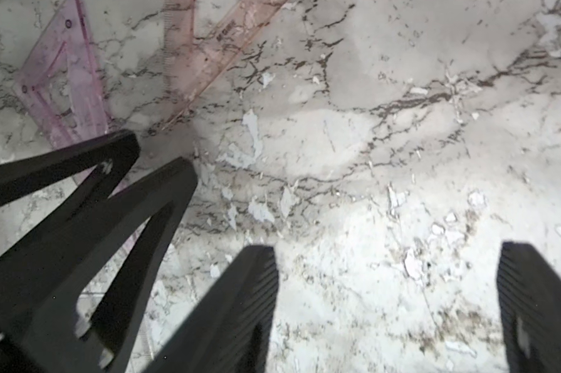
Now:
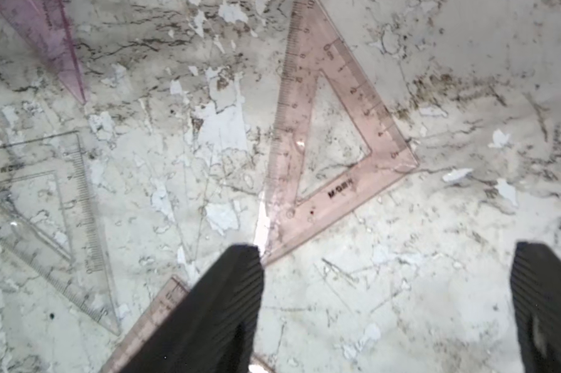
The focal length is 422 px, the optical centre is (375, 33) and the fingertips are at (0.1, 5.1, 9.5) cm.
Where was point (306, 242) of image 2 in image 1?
out of view
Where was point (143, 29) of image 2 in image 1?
[186, 213]
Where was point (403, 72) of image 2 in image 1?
[427, 300]
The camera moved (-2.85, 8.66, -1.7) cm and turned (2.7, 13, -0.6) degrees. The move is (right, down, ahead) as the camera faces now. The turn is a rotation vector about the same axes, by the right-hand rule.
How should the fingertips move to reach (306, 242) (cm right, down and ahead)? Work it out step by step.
Same point in image 1: out of view, so can't triangulate
Depth ≈ 17.8 cm
Right of the camera ≈ -2.9 cm
Down from the camera ≈ 8.2 cm
Offset = (right, down, depth) - fingertips = (-2.9, 8.2, 17.8) - (0.1, 5.1, 9.5) = (-3.0, 3.1, 8.3) cm
Would the fingertips close on that exact spot? no
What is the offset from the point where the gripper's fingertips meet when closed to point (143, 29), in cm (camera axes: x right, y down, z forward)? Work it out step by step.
Same point in image 1: (186, 213)
Lens distortion: small
Without the rotation = (186, 213) rotated by (-2.7, -13, 0.6) degrees = (46, 263)
Shift in y = 263 - 29 = 234 px
Pixels from centre = 263 - 33 = 230 px
Depth = (focal length · move down - pixels from centre · move ahead) / shift = (422 · 8.66 - 230 · (-1.7)) / 234 = (3654.52 - (-391)) / 234 = 4045.52 / 234 = 17.3 cm
Right of the camera = (x - centre x) · depth / focal length = (143 - 375) · 17.3 / 422 = -9.5 cm
Down from the camera = (y - centre y) · depth / focal length = (29 - 33) · 17.3 / 422 = -0.2 cm
Offset = (right, down, depth) - fingertips = (-9.5, -0.2, 17.3) - (0.1, 5.1, 9.5) = (-9.6, -5.3, 7.8) cm
Would the fingertips close on that exact spot? no
